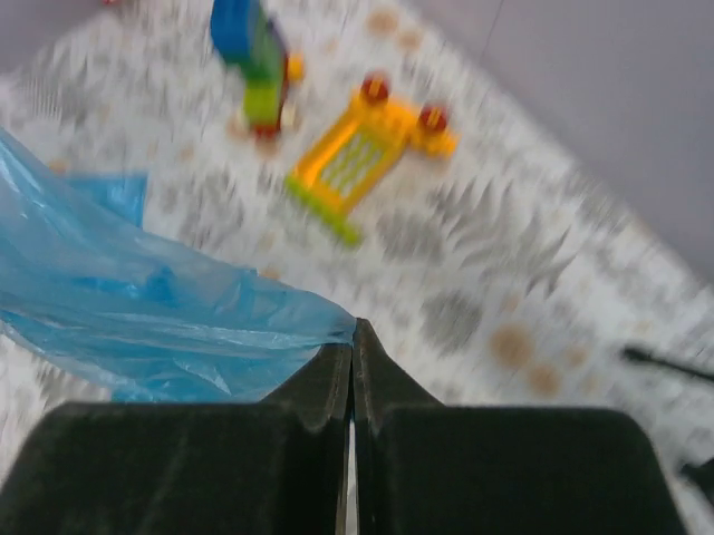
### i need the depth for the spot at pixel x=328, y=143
About 44.6 centimetres.

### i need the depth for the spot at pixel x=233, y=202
About 45.6 centimetres.

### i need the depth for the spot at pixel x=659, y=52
About 32.4 centimetres.

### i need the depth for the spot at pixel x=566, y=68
About 39.9 centimetres.

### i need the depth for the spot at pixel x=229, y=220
About 45.1 centimetres.

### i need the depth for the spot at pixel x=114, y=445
About 3.2 centimetres.

